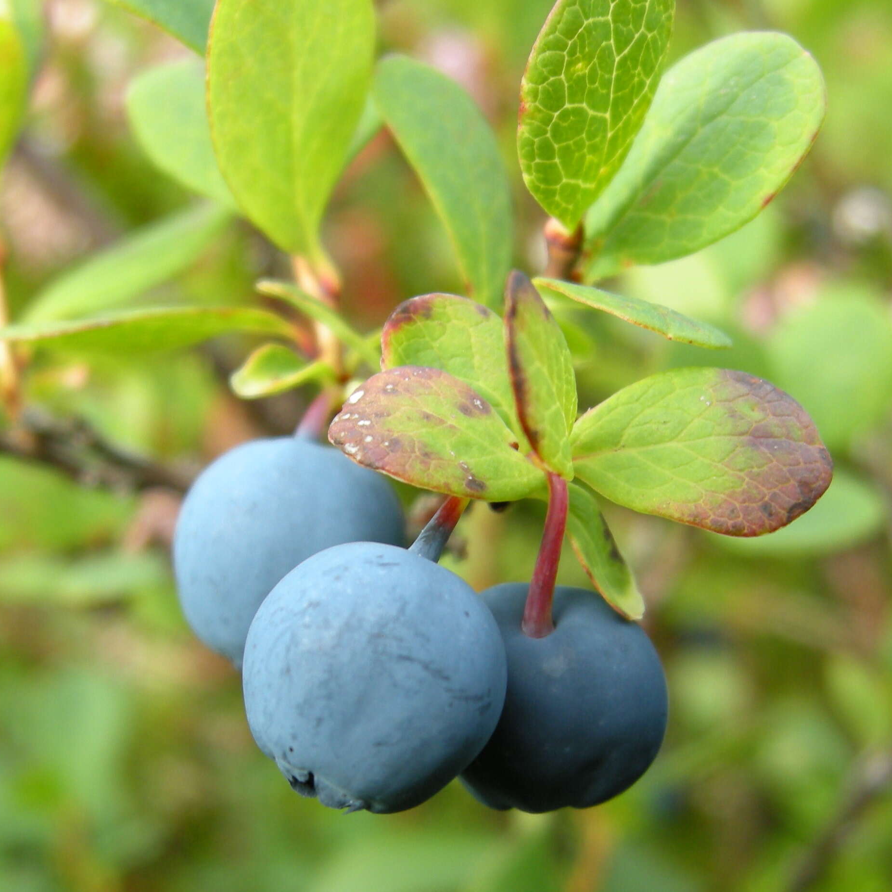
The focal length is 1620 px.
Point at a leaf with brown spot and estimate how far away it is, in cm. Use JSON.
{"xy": [704, 450], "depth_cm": 5.7}
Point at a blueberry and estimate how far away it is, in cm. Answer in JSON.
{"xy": [372, 676], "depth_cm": 5.4}
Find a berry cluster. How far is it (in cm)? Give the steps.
Location: (404, 648)
Edge pixels: (181, 523), (639, 773)
Size in pixels = √((639 − 181)² + (773 − 523)²) = 522 px
Actual size ≈ 1.9 cm
Distance from the camera = focal length × actual size ÷ size in pixels = 1620 × 1.9 ÷ 522 = 5.9 cm
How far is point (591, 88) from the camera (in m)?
0.06
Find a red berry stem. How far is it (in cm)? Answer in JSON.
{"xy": [547, 564], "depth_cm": 5.7}
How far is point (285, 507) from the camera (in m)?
0.06
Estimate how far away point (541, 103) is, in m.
0.06
